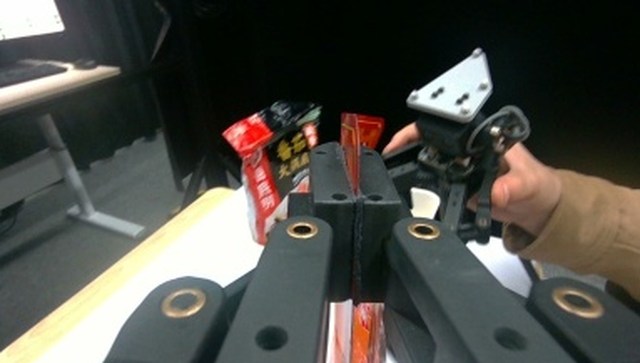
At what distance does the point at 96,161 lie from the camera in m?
2.27

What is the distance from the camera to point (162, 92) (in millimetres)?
1406

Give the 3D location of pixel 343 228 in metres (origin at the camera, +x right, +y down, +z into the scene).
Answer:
(0.005, 0.011, 0.086)

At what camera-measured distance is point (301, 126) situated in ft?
1.59

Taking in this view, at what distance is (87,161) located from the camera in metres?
2.23

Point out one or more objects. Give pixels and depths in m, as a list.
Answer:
- lit monitor (9, 12): 1.362 m

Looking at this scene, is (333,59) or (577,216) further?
(333,59)

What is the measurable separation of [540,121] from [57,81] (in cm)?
146.6

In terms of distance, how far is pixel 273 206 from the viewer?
47.6 centimetres

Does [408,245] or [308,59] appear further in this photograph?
[308,59]

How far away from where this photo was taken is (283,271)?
6.4 centimetres

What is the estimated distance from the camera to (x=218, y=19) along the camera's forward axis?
51.57 inches

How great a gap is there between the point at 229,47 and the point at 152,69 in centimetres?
29.3

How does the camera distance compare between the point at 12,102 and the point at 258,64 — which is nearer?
the point at 12,102

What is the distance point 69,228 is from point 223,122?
962 mm

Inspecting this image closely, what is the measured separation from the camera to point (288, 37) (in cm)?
117.7

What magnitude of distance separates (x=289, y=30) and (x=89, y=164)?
1759mm

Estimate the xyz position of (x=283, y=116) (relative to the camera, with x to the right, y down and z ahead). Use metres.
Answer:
(-0.046, -0.081, 0.455)
